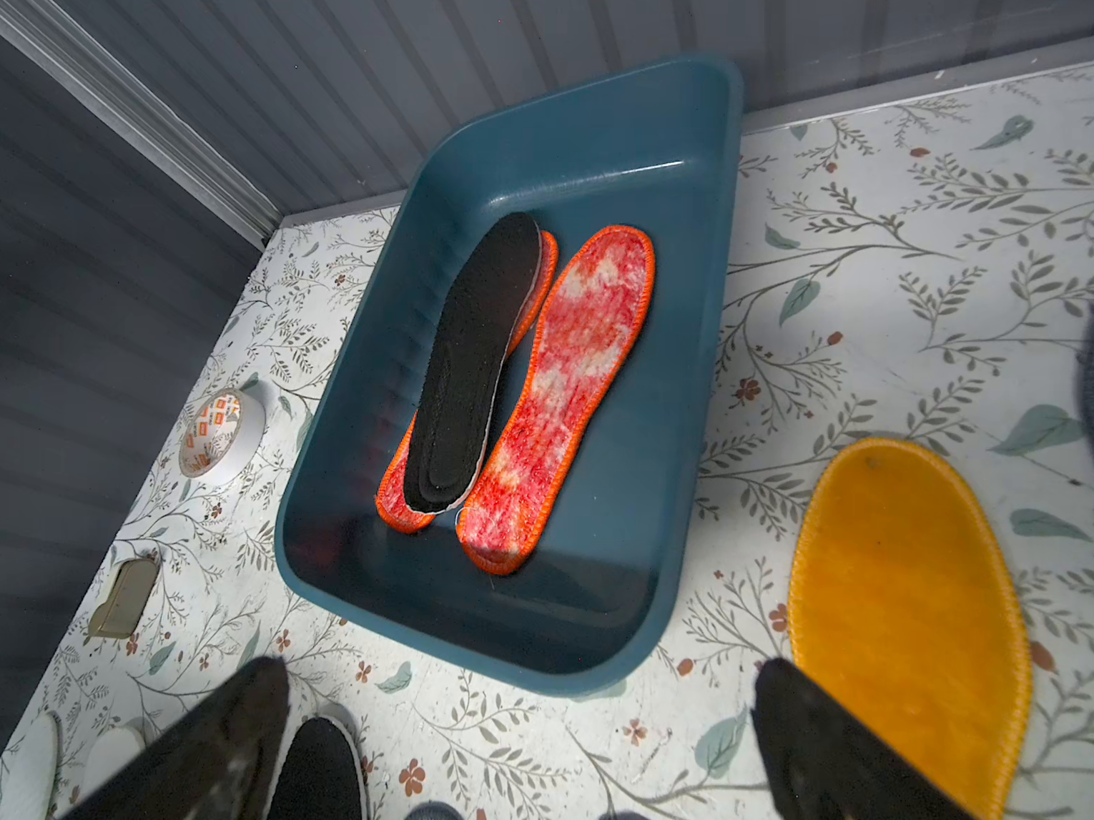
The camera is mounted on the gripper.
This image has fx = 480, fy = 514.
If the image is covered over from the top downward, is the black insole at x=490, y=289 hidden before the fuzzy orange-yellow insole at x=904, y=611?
Yes
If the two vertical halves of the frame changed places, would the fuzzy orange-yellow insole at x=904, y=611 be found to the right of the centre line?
No
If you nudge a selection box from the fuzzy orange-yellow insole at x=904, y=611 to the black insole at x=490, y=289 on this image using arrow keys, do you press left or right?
Left
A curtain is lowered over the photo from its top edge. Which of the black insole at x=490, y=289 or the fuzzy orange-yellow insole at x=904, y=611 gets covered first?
The black insole
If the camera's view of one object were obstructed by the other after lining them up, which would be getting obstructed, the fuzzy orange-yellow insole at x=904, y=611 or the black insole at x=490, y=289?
The black insole
